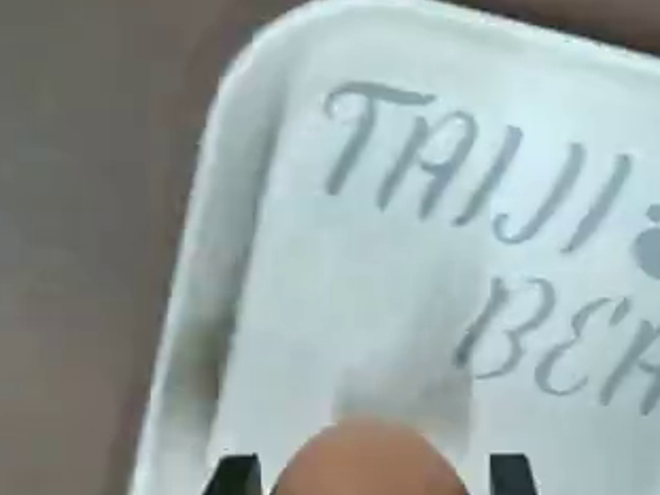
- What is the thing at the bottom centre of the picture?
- It is a smooth, rounded, brown object that looks like an egg.
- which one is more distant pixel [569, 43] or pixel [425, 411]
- Pixel [425, 411].
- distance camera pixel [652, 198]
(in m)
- 0.162 metres.
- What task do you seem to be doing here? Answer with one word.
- Grasping
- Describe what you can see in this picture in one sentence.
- A pale tray with grey lettering on it, including the word "TAIJI", sits on a brownish surface, with a smooth brown egg-like object between two dark gripper fingertips at the bottom edge.
